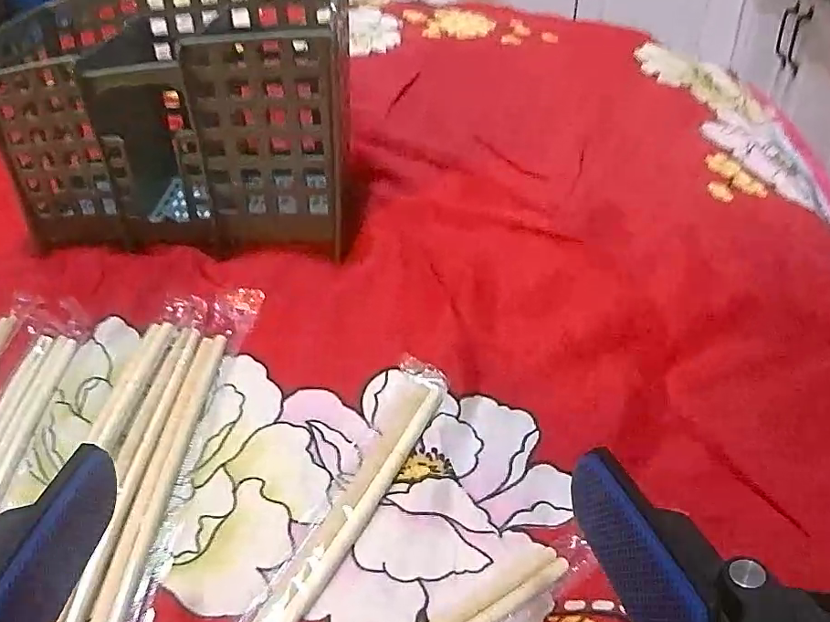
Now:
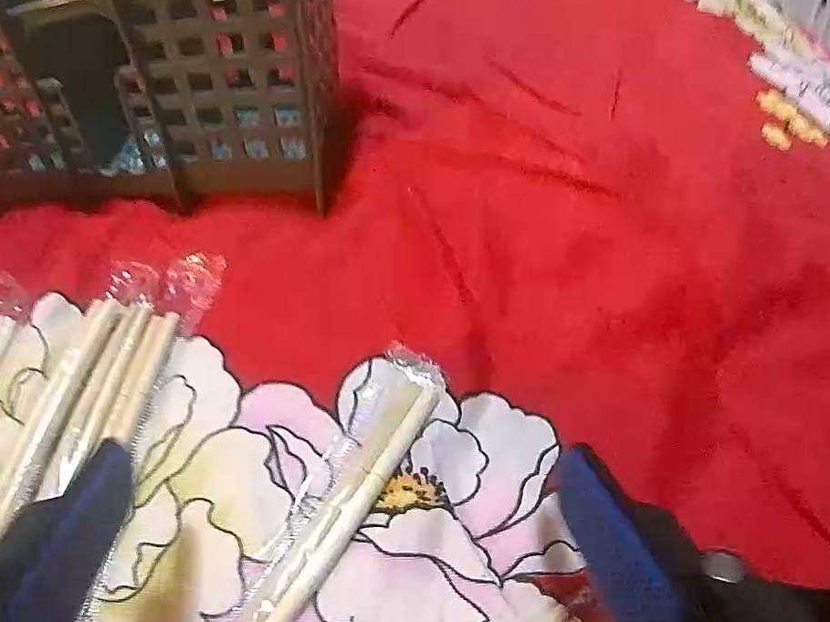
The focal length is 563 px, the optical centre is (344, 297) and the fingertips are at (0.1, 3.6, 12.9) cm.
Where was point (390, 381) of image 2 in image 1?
[403, 386]
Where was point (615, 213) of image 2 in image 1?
[579, 257]
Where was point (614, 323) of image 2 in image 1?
[579, 341]
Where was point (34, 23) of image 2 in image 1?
[103, 86]
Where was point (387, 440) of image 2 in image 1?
[403, 429]
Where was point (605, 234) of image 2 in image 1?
[571, 273]
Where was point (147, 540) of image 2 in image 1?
[207, 513]
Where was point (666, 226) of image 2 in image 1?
[621, 266]
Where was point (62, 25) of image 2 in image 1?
[127, 90]
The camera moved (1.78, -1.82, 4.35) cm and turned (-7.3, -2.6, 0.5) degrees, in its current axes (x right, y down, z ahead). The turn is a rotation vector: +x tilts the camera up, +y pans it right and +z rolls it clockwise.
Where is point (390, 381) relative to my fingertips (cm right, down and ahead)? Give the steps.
Same point in image 1: (403, 386)
Lens distortion: small
With the camera's turn undone = (403, 386) rotated by (7.3, 2.6, -0.5) degrees = (429, 313)
Shift in y = 313 − 381 = -68 px
Pixels from centre = 313 − 297 = 16 px
Depth = (focal length × move down − pixels from centre × move ahead) ÷ shift = (563 × (-1.82) − 16 × 4.35) ÷ (-68) = (-1024.66 − 69.6) ÷ (-68) = -1094.26 ÷ (-68) = 16.1 cm
Right of the camera = (x − centre x) × depth ÷ focal length = (390 − 344) × 16.1 ÷ 563 = 1.3 cm
Down from the camera = (y − centre y) × depth ÷ focal length = (381 − 297) × 16.1 ÷ 563 = 2.4 cm
Offset = (right, down, depth) − fingertips = (1.3, 2.4, 16.1) − (0.1, 3.6, 12.9) = (1.2, -1.2, 3.2) cm
If I closed now, would that point be between the fingertips? no
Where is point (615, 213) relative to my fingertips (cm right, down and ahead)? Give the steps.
Same point in image 1: (579, 257)
Lens distortion: too large to triangulate
Depth by eye ≈ 18.1 cm
Right of the camera ≈ 9.6 cm
Down from the camera ≈ -3.0 cm
Offset = (right, down, depth) − fingertips = (9.6, -3.0, 18.1) − (0.1, 3.6, 12.9) = (9.5, -6.6, 5.2) cm
If I closed now, would that point be between the fingertips? no
